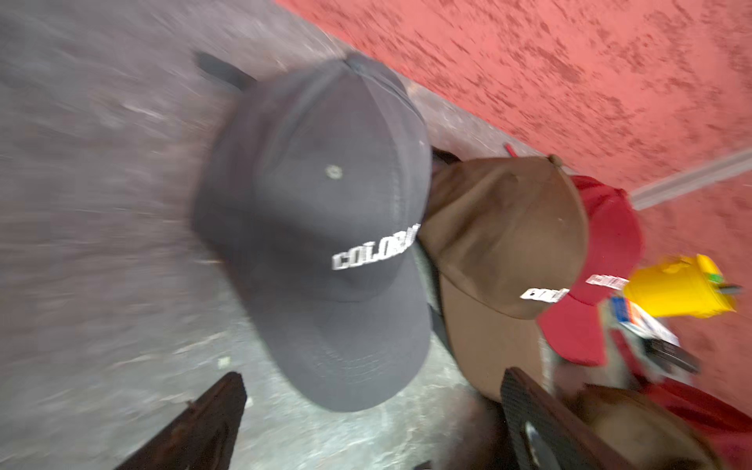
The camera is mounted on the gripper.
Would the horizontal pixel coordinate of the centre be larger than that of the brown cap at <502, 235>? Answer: no
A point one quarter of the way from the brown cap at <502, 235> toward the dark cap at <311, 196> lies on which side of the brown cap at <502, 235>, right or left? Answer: left
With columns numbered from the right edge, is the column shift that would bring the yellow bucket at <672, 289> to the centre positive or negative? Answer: positive
